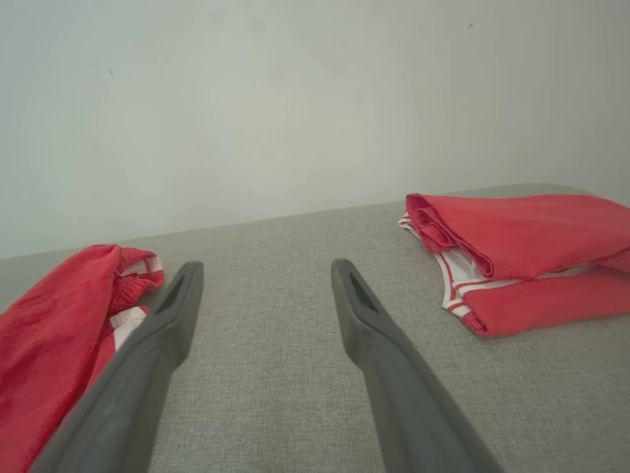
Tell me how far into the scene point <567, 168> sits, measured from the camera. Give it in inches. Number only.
23.6
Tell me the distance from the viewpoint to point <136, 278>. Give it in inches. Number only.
10.7
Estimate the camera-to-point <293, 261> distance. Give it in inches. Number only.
13.1
